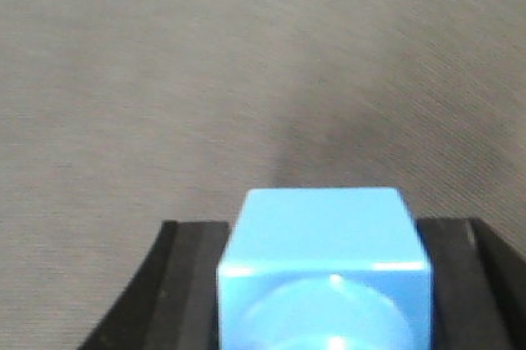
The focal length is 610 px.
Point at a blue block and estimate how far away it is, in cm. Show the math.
Position in the image: (326, 274)
Edges: (218, 302), (431, 302)
Apparent size = 431 − 218 = 213 px
Real size ≈ 3.0 cm
Depth = focal length × real size ÷ apparent size = 610 × 3.0 ÷ 213 = 8.6 cm
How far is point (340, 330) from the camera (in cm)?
7.7
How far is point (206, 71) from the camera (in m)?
0.24
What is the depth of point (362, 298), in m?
0.09
